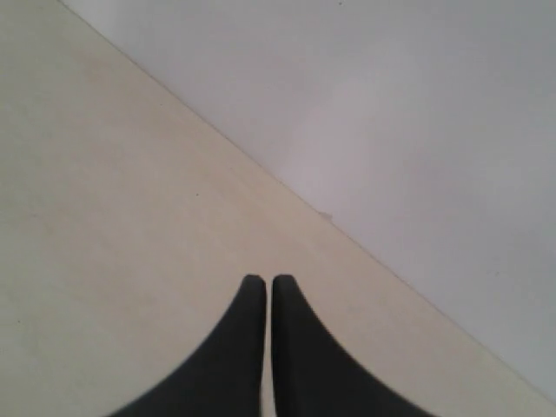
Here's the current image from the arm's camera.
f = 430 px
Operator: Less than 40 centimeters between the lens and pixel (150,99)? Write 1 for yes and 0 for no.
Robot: 0
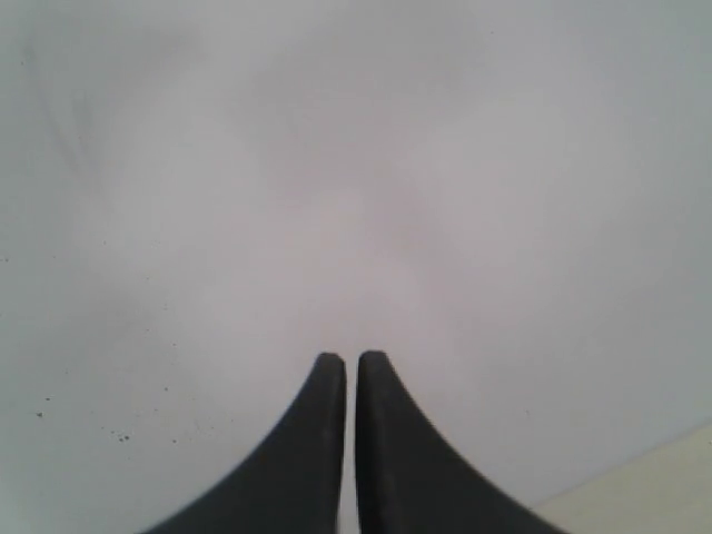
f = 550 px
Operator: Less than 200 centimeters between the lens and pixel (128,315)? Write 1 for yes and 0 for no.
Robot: 1
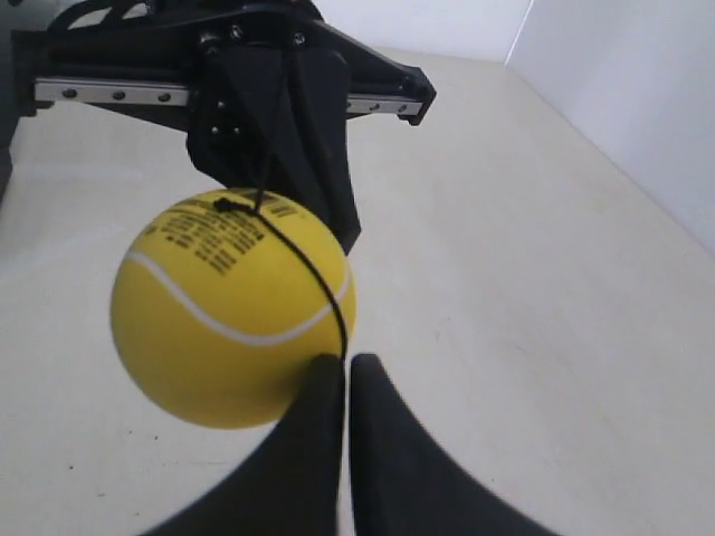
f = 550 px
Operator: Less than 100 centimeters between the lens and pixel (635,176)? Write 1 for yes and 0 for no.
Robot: 1
